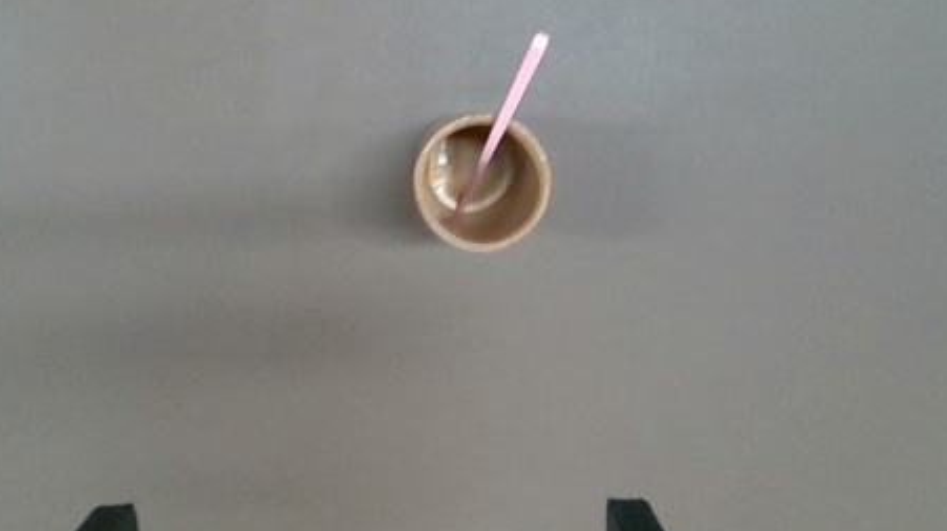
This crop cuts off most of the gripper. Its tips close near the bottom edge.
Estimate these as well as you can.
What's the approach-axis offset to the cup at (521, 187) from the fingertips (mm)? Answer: 392 mm.
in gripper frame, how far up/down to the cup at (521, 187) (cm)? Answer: Up by 3.7 cm.
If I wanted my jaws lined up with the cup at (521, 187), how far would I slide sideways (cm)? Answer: Right by 7.8 cm.
